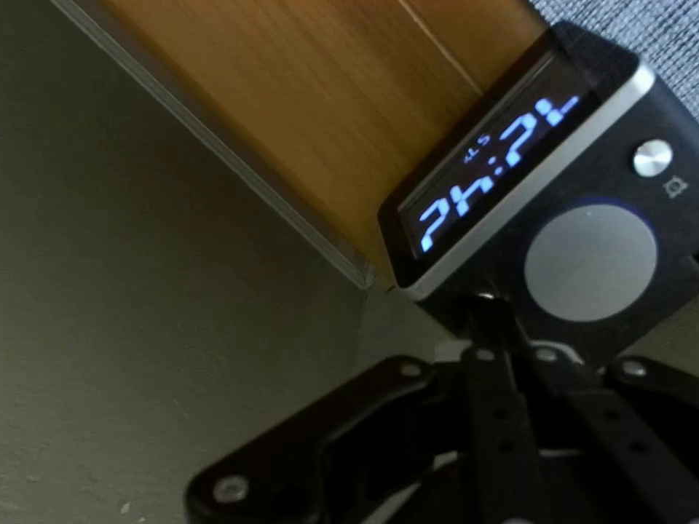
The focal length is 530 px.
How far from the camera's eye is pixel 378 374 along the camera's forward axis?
118mm

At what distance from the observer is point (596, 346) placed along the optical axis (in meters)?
0.170

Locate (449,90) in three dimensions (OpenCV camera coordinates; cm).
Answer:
(3.9, -6.7, 20.6)

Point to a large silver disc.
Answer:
(591,262)

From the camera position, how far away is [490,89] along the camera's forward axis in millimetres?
202

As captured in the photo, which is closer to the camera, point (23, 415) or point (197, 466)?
point (23, 415)

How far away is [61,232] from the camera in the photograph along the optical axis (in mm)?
456

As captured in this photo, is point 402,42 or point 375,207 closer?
point 402,42

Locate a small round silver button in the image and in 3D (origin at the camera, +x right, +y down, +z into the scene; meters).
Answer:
(652,157), at (0.085, -0.029, 0.144)

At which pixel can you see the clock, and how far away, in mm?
[587, 181], 150 mm

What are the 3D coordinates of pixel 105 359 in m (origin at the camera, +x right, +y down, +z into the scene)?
(-0.180, 0.073, 0.412)

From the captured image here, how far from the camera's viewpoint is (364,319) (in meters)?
0.765

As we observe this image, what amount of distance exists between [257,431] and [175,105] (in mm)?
480

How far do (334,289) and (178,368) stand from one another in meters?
0.341

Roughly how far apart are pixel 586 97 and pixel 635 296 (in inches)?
2.45

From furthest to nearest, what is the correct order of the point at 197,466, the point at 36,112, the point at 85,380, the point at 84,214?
the point at 36,112
the point at 84,214
the point at 197,466
the point at 85,380

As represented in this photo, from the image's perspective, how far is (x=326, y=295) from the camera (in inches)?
29.38

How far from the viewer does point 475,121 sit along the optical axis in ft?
0.655

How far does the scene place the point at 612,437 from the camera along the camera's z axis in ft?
0.288
